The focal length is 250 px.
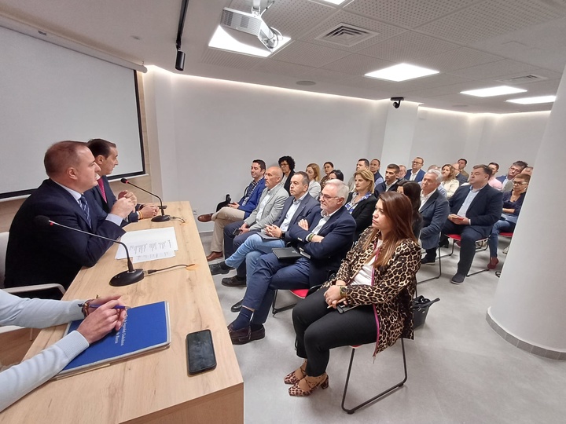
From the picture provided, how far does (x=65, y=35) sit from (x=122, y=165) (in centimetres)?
138

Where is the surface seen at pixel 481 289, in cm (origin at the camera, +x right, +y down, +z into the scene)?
(228, 89, 286)

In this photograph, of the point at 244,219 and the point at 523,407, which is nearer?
the point at 523,407

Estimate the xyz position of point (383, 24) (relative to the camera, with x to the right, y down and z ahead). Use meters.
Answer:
(0.76, -1.42, 1.89)

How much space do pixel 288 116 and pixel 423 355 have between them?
411cm

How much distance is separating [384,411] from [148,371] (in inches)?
55.6

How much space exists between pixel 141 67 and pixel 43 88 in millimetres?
1268

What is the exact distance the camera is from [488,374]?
1738mm

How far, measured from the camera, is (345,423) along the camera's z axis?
1.39 metres

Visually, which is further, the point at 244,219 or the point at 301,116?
the point at 301,116

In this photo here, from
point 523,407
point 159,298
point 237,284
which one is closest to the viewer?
point 159,298

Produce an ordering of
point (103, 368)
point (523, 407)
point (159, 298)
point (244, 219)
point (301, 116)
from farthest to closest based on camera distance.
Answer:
point (301, 116), point (244, 219), point (523, 407), point (159, 298), point (103, 368)

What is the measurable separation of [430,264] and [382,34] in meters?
2.88

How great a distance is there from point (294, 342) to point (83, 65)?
3357mm

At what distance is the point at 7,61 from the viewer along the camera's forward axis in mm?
1886

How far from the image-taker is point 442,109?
20.2ft

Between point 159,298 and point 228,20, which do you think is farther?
point 228,20

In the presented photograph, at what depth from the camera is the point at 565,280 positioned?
5.76ft

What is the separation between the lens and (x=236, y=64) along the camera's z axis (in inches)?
122

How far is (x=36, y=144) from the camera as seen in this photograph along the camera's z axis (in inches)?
84.5

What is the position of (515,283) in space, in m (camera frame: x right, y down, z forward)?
(1.84, 0.57, 1.97)

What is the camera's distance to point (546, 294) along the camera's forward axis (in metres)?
1.82

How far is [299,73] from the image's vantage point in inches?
132
